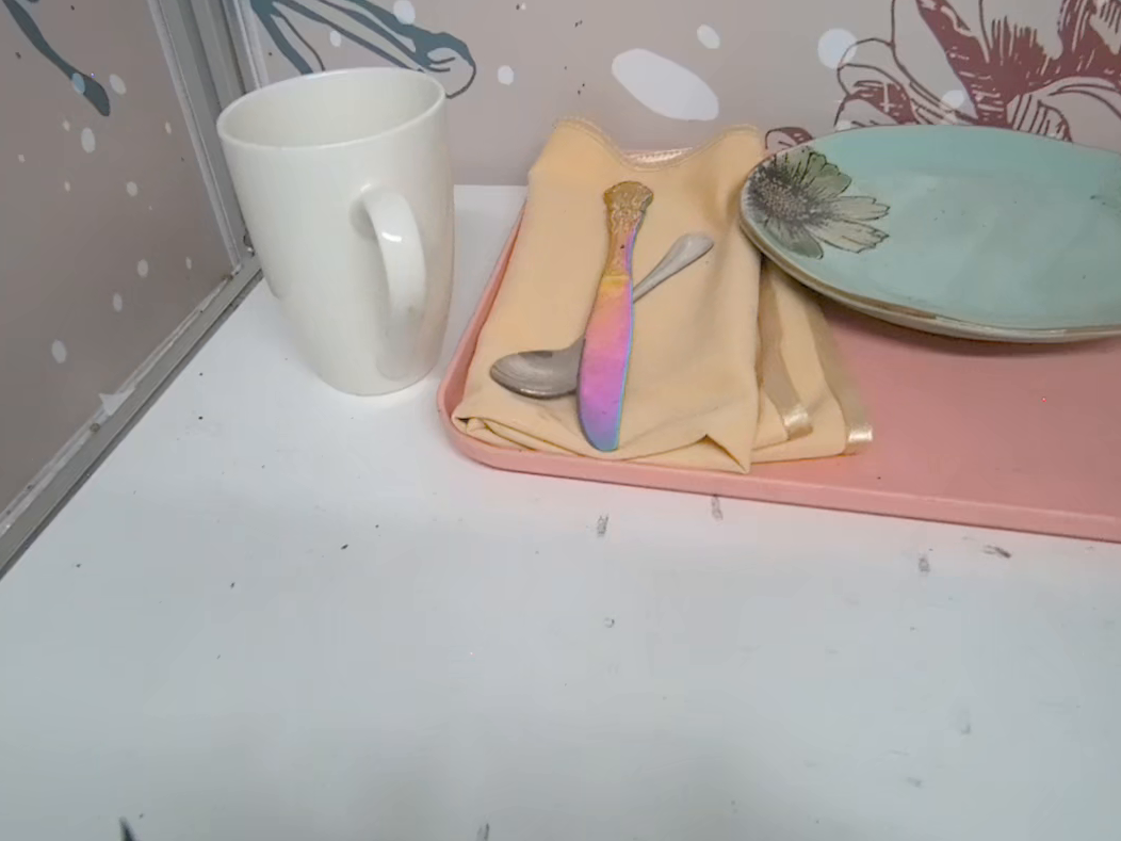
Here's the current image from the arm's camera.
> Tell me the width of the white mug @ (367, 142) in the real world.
Measured across, the white mug @ (367, 142) comes to 72 millimetres.
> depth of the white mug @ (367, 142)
The distance from the camera to the white mug @ (367, 142) is 227 millimetres.
